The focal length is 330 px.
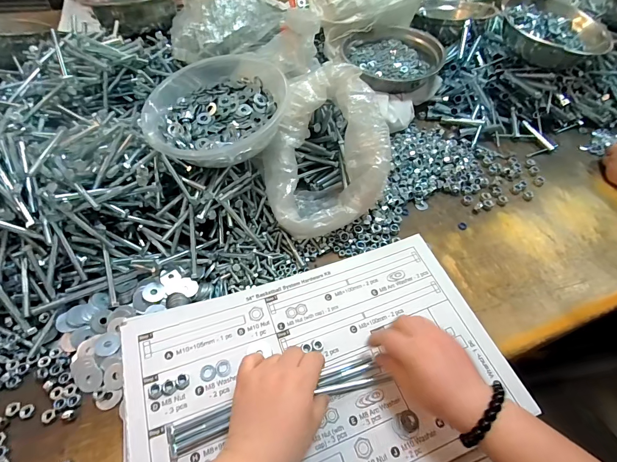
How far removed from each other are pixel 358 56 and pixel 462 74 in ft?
0.769

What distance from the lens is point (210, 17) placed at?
0.601m

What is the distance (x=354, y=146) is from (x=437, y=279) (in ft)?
0.697

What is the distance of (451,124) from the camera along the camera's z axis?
704 mm

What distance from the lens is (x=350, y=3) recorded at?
70.7 cm

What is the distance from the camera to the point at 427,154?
0.614 metres

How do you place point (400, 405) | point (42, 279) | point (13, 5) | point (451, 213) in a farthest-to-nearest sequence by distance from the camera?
1. point (13, 5)
2. point (451, 213)
3. point (42, 279)
4. point (400, 405)

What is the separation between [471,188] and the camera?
581 millimetres

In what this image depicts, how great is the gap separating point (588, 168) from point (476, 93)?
10.46 inches

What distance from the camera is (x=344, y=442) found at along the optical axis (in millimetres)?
324

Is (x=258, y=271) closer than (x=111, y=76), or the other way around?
(x=258, y=271)

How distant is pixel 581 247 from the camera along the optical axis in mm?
525

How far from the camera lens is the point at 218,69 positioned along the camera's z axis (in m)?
0.591

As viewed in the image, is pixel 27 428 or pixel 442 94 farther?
pixel 442 94

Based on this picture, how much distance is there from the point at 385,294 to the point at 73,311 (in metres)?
0.385

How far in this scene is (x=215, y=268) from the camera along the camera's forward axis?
44.6 centimetres

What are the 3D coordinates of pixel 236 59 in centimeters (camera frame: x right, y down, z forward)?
(-12.7, -30.5, 58.1)

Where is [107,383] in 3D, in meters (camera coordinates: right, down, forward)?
(-0.225, 0.171, 0.367)

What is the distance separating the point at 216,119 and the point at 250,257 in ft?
0.662

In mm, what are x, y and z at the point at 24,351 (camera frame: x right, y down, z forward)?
(-331, 141, 382)

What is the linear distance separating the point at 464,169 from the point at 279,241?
0.374m

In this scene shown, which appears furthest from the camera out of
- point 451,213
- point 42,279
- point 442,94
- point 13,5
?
point 13,5

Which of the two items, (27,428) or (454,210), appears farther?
(454,210)
